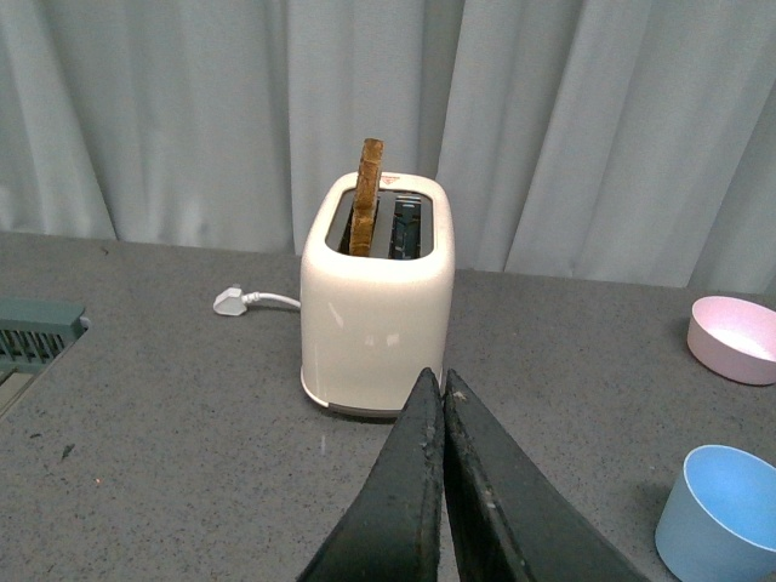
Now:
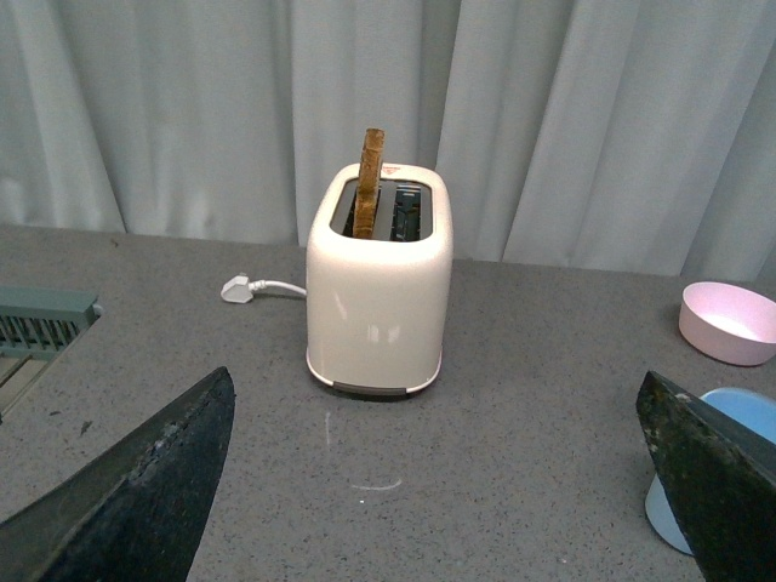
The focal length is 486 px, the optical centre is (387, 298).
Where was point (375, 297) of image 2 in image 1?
[372, 318]
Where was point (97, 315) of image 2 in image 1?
[84, 328]
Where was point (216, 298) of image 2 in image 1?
[208, 311]
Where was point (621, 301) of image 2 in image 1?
[627, 314]
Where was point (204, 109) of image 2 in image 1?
[197, 114]
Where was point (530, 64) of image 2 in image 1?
[535, 70]
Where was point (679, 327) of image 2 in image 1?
[687, 343]
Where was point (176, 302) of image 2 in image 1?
[166, 314]
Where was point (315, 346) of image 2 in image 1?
[310, 366]
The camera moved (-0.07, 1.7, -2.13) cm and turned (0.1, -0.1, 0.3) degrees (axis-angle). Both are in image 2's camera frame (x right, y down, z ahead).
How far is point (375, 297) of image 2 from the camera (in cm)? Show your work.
Match in image 1: (372, 318)
Lens distortion: small
Without the rotation = (372, 318) rotated by (-0.1, 0.1, -0.3) degrees = (373, 319)
Disparity in y = 319 - 297 = 22 px
Pixels from centre = 319 - 298 = 21 px
Depth = (focal length · move down - pixels from centre · move ahead) / disparity = (486 · 1.7 - 21 · (-2.13)) / 22 = (826.2 - (-44.73)) / 22 = 870.93 / 22 = 39.6 cm
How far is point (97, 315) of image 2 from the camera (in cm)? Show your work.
Match in image 1: (84, 328)
Lens distortion: small
Without the rotation = (84, 328) rotated by (-0.1, 0.1, -0.3) degrees = (85, 330)
Disparity in y = 330 - 315 = 15 px
Pixels from centre = 330 - 298 = 32 px
Depth = (focal length · move down - pixels from centre · move ahead) / disparity = (486 · 1.7 - 32 · (-2.13)) / 15 = (826.2 - (-68.16)) / 15 = 894.36 / 15 = 59.6 cm
